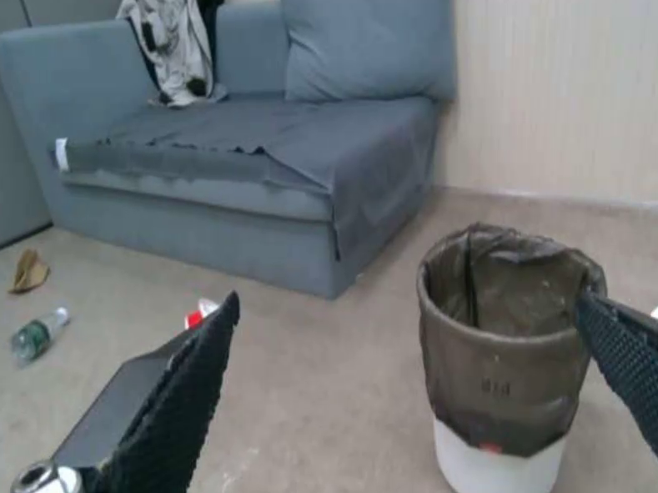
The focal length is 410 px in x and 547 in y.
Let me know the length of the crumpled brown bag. 13.2 cm
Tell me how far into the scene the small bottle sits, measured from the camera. 98.4 cm
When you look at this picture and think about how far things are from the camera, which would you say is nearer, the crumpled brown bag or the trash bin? The trash bin
